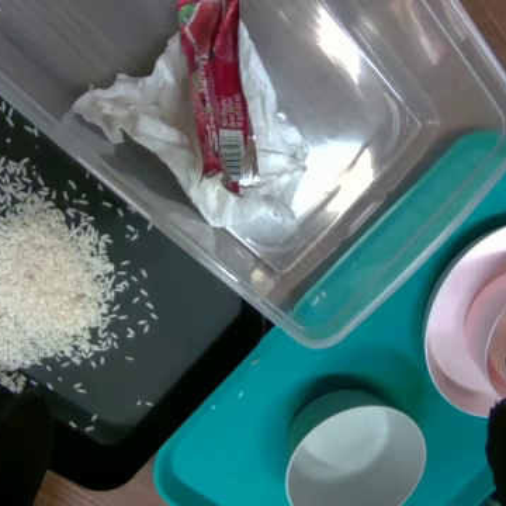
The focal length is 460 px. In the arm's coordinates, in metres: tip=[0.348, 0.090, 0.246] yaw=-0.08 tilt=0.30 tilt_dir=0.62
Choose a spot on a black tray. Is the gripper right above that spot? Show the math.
Black tray: at (97, 457)
Going straight down, the gripper lands at: (195, 220)
Error right in the picture ≈ -0.081 m
Error up in the picture ≈ -0.193 m
Picture right, in the arm's axes = (cos(yaw), sin(yaw)) = (cos(-0.08), sin(-0.08)) = (0.997, -0.080)
Picture up, in the arm's axes = (-sin(yaw), cos(yaw)) = (0.080, 0.997)
Move = error right × picture right + error up × picture up = -0.081 × (0.997, -0.080) + (-0.193) × (0.080, 0.997) = (-0.096, -0.186) m
Target = tip + move = (0.348, 0.090) + (-0.096, -0.186) = (0.252, -0.096) m
Distance to move = √((-0.096)² + (-0.186)²) = 0.209 m
Lined up (within 0.02 m)? 0.209 ≥ 0.02, so no
